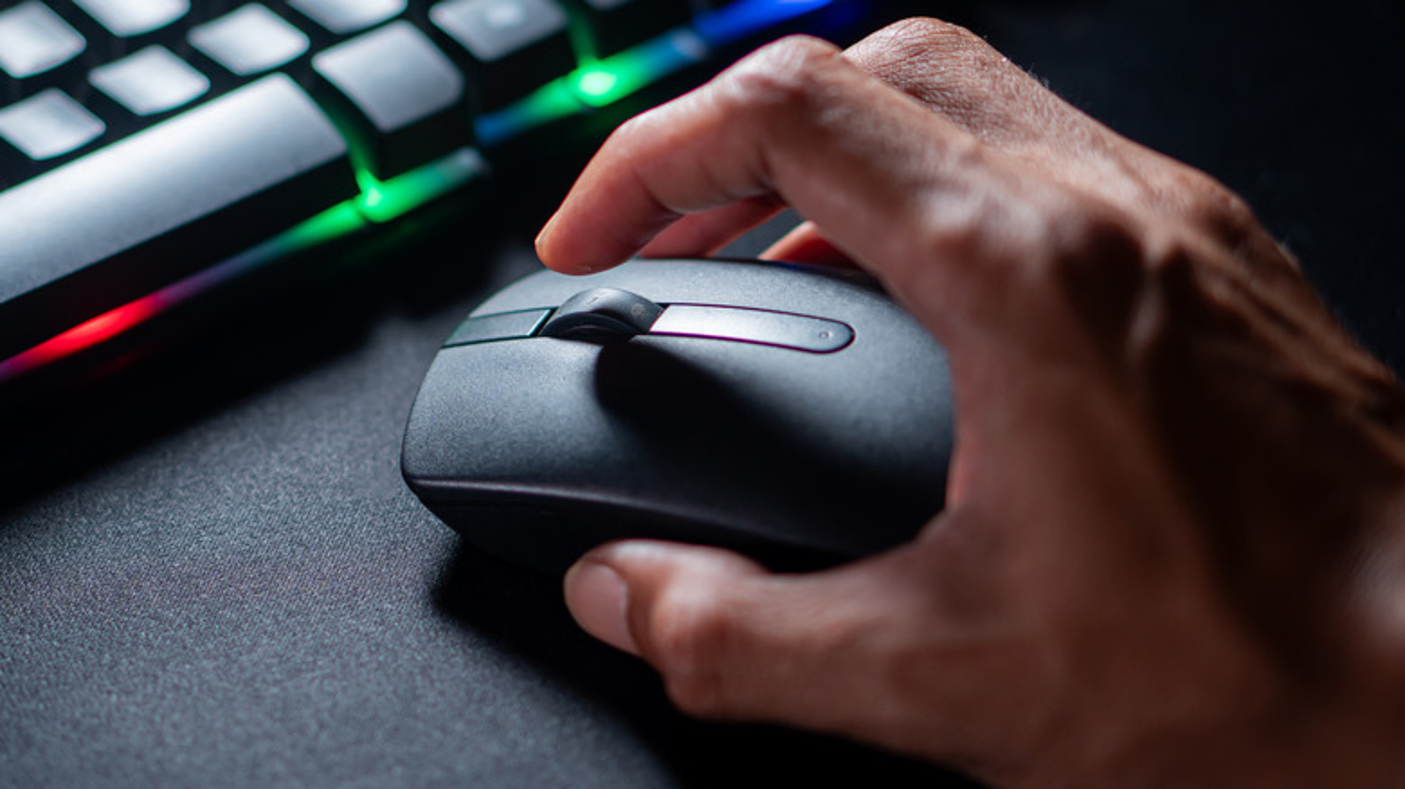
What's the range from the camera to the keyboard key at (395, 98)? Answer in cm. 29.2 centimeters
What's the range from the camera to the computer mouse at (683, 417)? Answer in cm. 24.0 centimeters
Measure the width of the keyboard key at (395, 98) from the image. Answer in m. 0.021 meters
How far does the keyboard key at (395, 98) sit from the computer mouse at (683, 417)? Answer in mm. 88 millimeters
